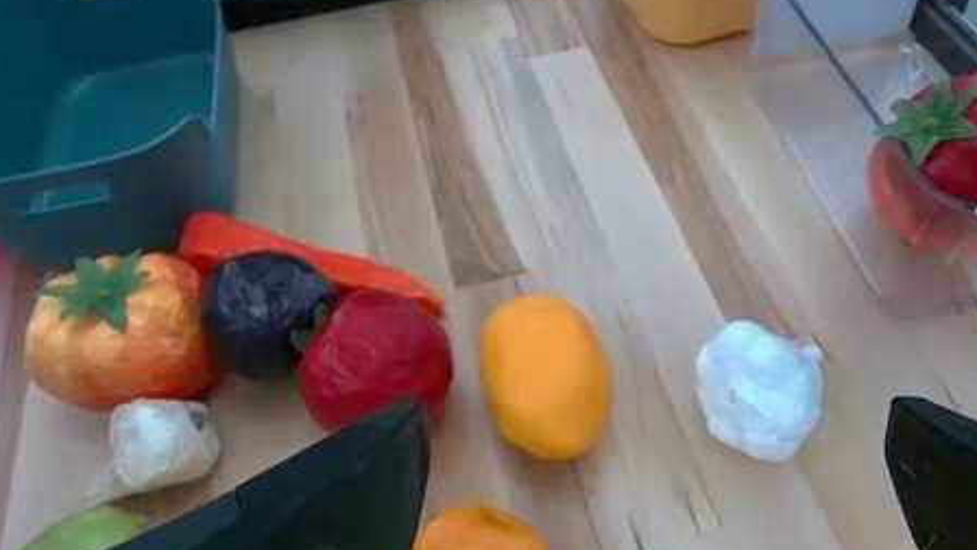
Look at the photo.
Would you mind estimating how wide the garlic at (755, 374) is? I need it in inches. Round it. 2 inches.
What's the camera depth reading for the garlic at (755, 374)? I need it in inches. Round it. 12 inches.
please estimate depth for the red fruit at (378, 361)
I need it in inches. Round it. 12 inches.
